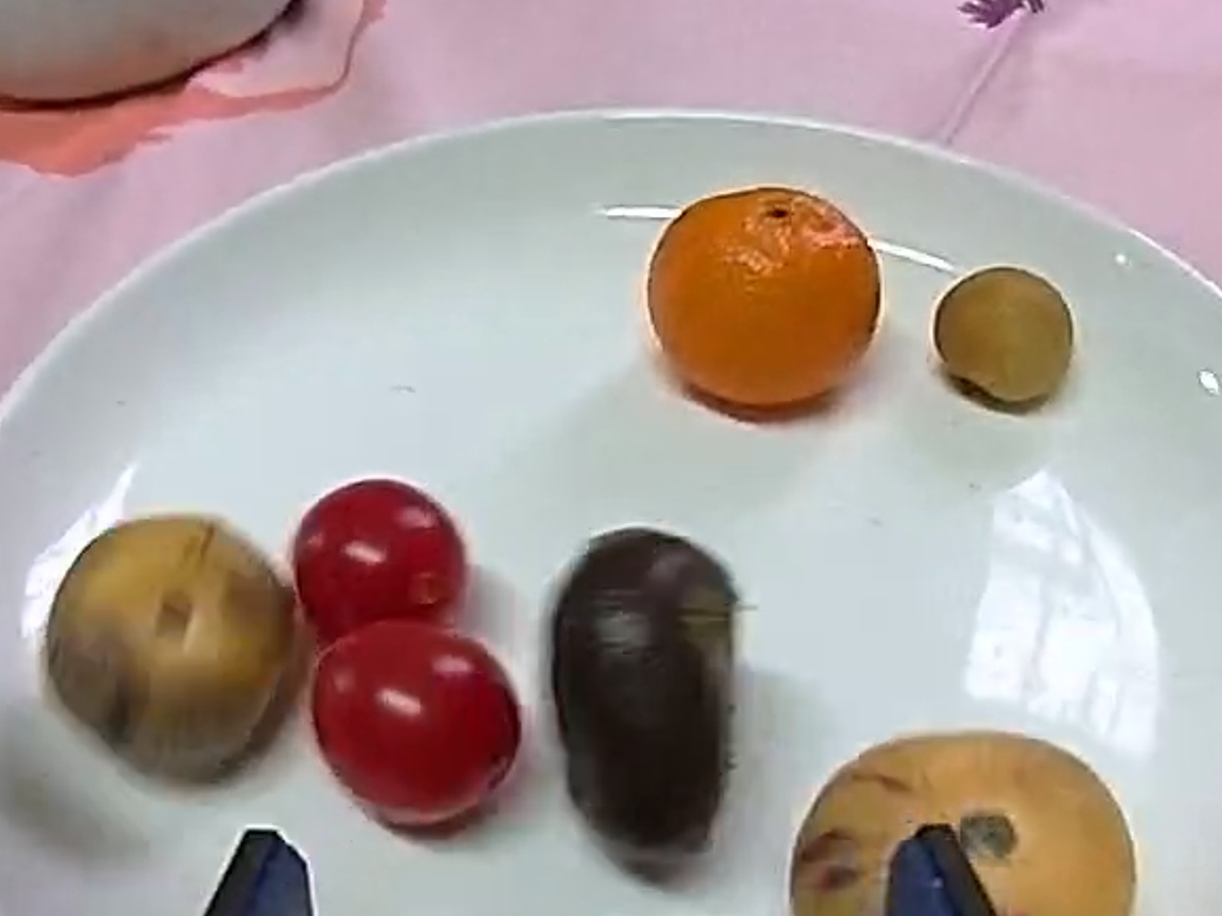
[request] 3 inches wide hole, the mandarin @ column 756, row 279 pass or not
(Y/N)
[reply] Y
